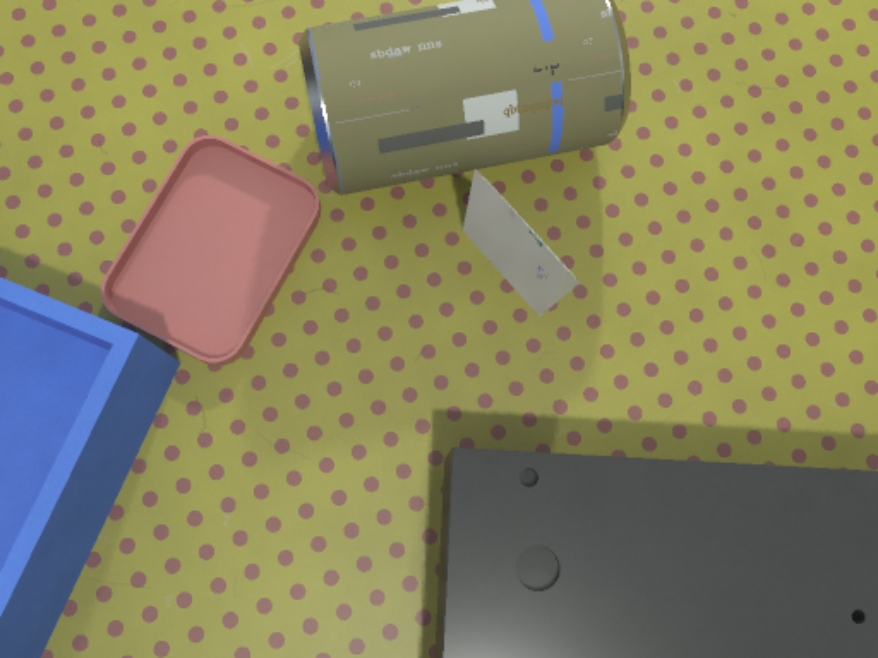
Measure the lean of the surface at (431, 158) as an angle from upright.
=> 17°
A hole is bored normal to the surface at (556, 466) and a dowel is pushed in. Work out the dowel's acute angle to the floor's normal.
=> 0°
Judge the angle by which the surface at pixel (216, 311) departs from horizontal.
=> 0°
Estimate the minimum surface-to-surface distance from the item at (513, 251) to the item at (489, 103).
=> 0.9 cm
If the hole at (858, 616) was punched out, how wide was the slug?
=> 0.5 cm
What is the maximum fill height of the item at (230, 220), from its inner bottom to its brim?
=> 0.8 cm
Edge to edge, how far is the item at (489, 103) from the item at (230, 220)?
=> 0.6 cm
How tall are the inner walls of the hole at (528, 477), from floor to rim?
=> 0.4 cm
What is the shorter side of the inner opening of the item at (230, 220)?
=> 6.1 cm
